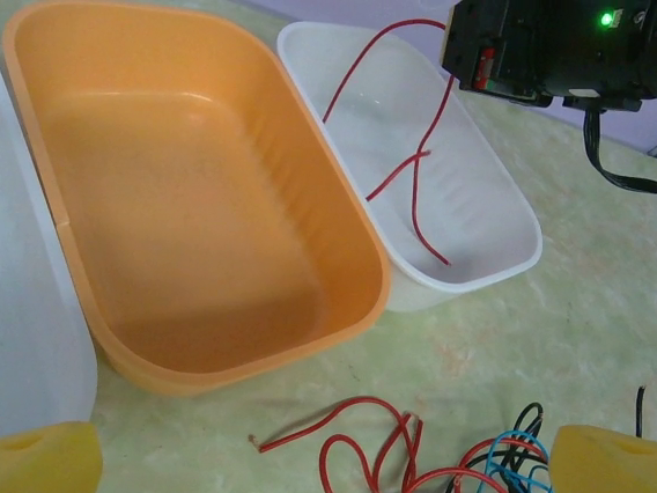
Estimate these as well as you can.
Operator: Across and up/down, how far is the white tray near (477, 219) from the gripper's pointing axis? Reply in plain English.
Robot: It's 13.1 cm right and 7.6 cm down.
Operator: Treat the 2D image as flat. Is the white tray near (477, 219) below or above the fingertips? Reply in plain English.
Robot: The white tray near (477, 219) appears above the fingertips in the 2D image.
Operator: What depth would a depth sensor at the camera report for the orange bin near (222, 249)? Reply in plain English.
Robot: 29.6 cm.
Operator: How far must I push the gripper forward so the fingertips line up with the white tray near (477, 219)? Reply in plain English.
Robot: About 30.4 cm, forward only.
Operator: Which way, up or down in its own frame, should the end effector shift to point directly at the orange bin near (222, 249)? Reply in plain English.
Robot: It's down.
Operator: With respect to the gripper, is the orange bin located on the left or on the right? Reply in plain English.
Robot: Left.
